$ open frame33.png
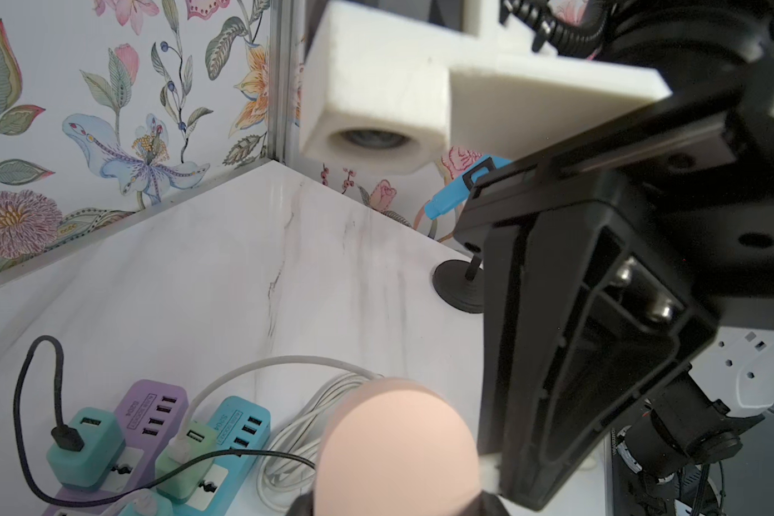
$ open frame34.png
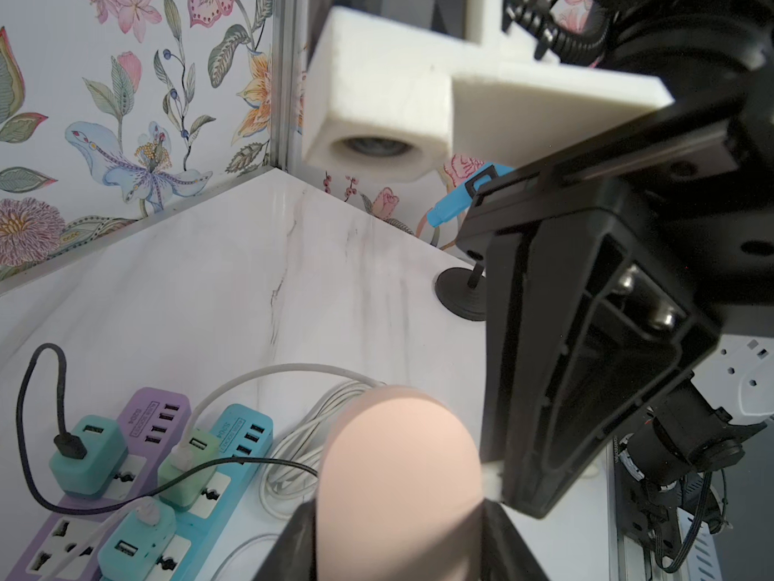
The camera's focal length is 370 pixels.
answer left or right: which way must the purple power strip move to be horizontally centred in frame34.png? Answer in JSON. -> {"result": "right"}
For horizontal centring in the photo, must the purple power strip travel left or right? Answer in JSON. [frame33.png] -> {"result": "right"}
